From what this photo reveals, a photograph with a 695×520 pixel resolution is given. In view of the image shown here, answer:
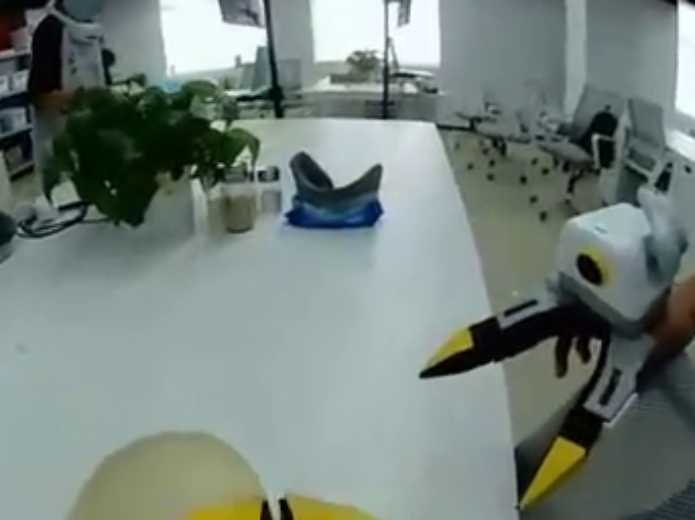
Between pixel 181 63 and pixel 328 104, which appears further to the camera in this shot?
pixel 181 63

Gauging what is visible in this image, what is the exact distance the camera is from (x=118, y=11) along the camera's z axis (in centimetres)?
487.9

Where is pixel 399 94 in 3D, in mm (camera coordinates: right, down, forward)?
(440, -1292, 3194)

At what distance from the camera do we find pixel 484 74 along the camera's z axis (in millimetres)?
4740

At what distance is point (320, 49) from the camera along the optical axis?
495.5 cm

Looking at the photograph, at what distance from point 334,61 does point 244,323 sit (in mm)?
5131

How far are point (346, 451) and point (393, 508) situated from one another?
7.2 cm

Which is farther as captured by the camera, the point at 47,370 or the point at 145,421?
the point at 47,370

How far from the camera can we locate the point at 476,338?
30.3 centimetres

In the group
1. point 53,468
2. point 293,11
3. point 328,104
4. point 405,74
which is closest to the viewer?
point 53,468

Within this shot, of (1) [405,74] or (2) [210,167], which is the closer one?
(2) [210,167]

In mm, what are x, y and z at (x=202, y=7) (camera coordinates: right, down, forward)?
(-1735, -3388, 4734)

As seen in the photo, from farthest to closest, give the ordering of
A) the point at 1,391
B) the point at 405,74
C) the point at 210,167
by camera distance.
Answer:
the point at 405,74 → the point at 210,167 → the point at 1,391

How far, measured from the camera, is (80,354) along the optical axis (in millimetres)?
452

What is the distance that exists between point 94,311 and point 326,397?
36.6 cm

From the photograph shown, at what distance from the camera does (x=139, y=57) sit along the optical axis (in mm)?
5098

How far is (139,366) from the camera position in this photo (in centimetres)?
44.1

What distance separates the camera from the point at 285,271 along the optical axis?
644mm

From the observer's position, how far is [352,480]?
0.331m

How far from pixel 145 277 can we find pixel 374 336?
0.376 m

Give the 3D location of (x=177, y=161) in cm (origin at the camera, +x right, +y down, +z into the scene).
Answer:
(-28.3, -17.3, 68.0)

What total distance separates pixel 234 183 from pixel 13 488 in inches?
24.25

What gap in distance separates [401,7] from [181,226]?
2571 mm
